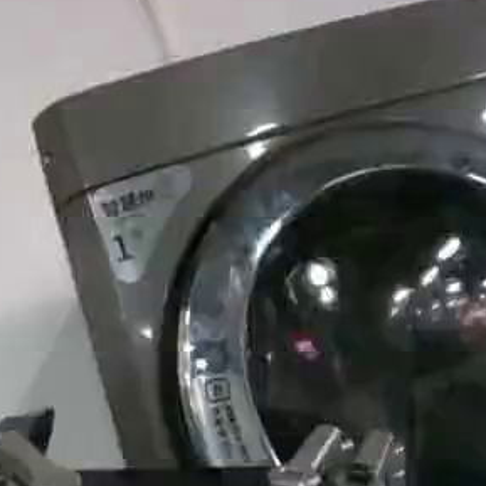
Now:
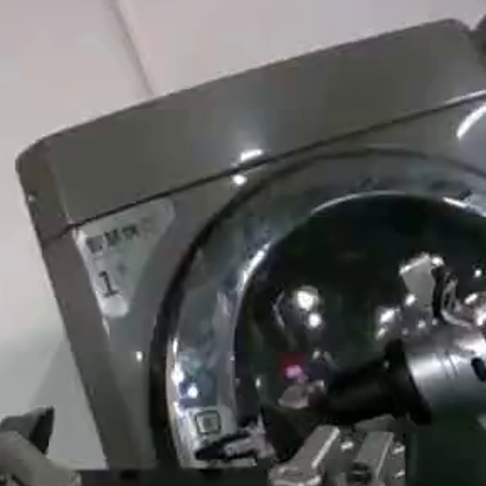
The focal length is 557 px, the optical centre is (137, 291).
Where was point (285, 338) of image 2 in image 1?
[297, 312]
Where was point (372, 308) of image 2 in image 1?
[387, 285]
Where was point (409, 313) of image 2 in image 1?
[424, 293]
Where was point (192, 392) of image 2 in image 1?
[201, 364]
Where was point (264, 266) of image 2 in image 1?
[280, 239]
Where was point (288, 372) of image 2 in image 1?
[299, 346]
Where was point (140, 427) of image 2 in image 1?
[148, 395]
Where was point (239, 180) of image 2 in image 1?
[257, 150]
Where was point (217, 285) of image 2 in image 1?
[230, 257]
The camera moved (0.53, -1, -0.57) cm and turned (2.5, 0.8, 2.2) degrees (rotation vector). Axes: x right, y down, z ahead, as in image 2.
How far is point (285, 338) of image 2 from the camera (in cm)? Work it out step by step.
In image 1: (297, 312)
Lens distortion: small
With the camera's turn undone = (297, 312) rotated by (-2.5, -0.8, -2.2) degrees = (290, 330)
Shift in y = 330 − 338 = -8 px, too small to triangulate
Depth by eye ≈ 66.6 cm
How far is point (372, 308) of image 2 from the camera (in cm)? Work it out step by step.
In image 1: (387, 285)
Lens distortion: small
With the camera's turn undone = (387, 285) rotated by (-2.5, -0.8, -2.2) degrees = (378, 300)
Shift in y = 300 − 308 = -8 px, too small to triangulate
Depth by eye ≈ 69.5 cm
